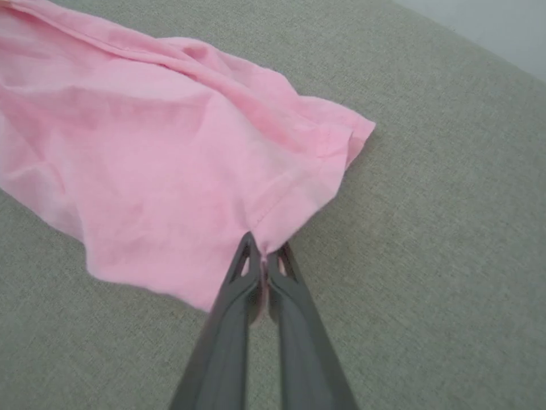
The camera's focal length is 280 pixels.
- Work out how far the thin fabric at column 140, row 154 is from the camera's viewpoint. Tell me briefly.
- About 0.181 meters.
- Give me the range from the camera to the surface at column 439, row 53. Tell me briefly.
- 0.241 meters from the camera.
- Report the depth value at the surface at column 298, row 143. Tell me briefly.
- Approximately 0.188 meters.
